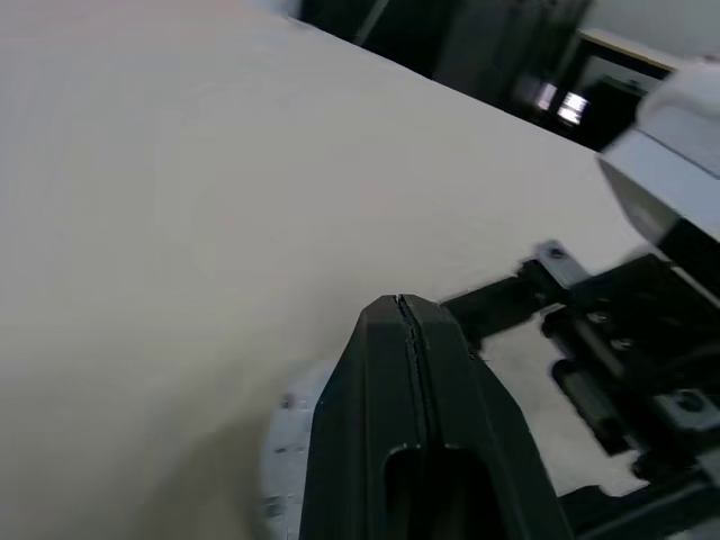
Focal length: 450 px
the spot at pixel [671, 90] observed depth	10 cm.
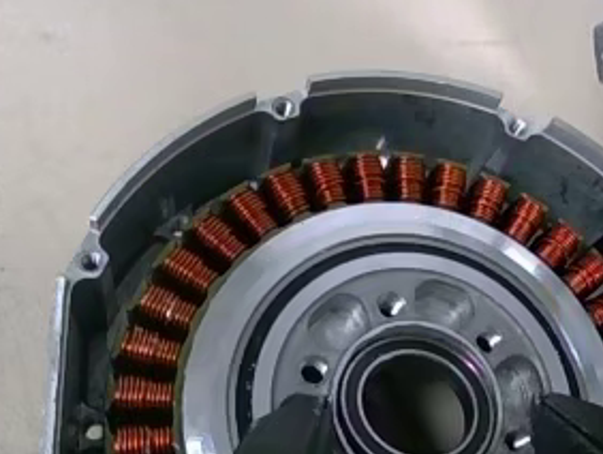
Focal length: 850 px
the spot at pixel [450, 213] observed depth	12 cm.
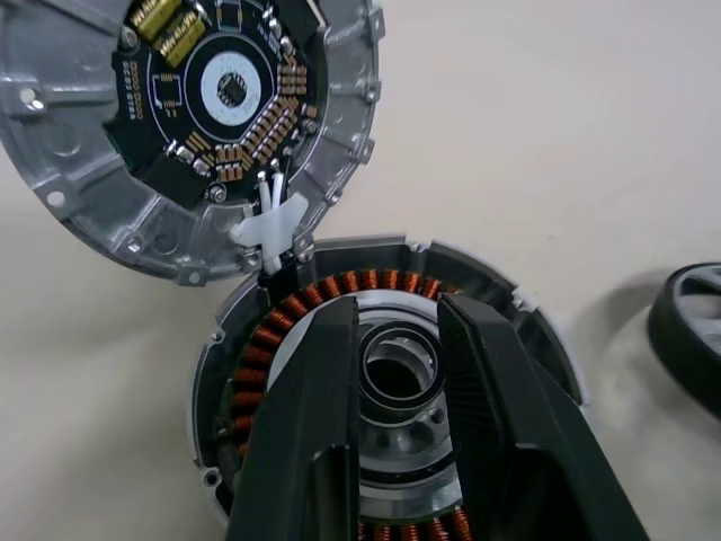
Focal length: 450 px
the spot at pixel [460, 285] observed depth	13 cm.
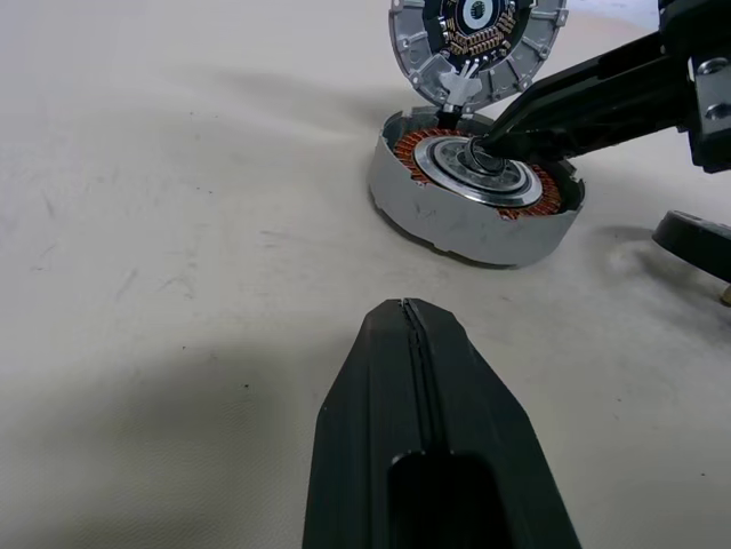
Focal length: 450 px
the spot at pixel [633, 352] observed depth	16 cm.
